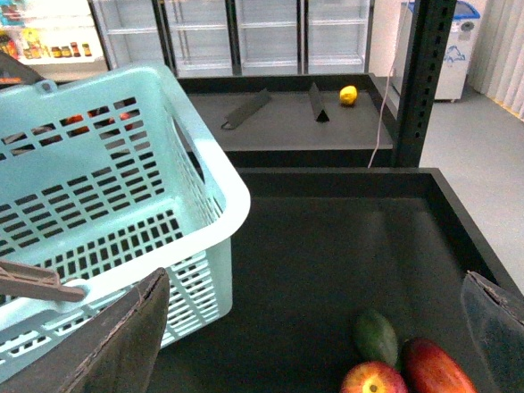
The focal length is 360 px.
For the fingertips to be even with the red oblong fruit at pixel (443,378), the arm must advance 0.192 m.
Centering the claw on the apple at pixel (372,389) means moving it 0.092 m right and 0.323 m down.
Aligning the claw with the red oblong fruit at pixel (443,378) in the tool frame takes 0.184 m right and 0.332 m down.
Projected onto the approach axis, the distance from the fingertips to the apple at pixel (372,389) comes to 0.171 m.
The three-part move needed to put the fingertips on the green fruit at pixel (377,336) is 0.117 m right, 0.333 m down and 0.256 m forward.
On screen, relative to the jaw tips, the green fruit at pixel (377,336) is lower.
